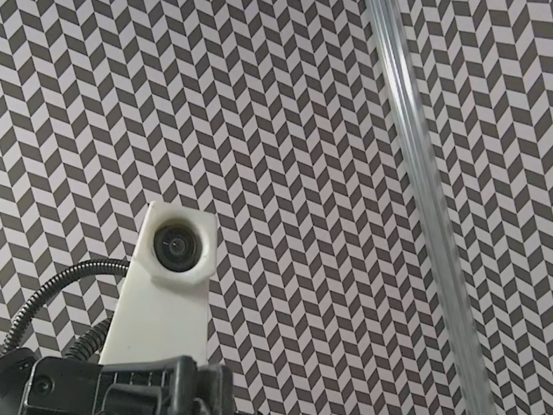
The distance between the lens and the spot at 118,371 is 14.7 centimetres.
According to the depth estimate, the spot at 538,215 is 70.6 centimetres from the camera.
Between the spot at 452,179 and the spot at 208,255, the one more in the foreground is the spot at 208,255.
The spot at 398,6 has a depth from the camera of 85.4 centimetres.
